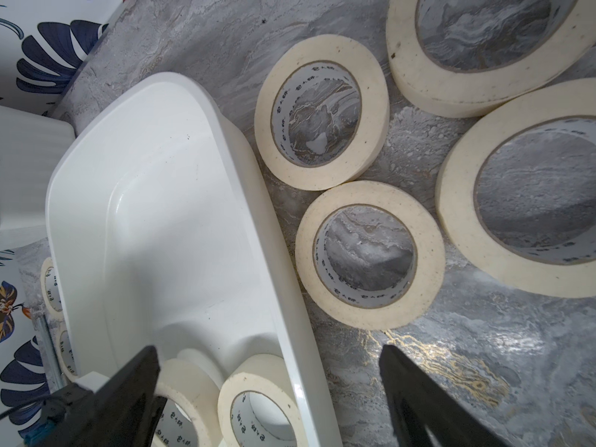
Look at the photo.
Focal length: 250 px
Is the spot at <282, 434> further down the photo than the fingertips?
Yes
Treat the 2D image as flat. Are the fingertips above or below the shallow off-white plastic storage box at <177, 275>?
Below
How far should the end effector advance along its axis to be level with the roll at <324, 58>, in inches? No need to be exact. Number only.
7
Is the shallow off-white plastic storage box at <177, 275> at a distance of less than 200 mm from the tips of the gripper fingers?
No
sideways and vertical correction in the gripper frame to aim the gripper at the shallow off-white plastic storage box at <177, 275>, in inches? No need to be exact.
left: 5 / down: 5
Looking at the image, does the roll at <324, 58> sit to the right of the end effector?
Yes
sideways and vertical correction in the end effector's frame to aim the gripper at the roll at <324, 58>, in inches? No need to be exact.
right: 2 / up: 4
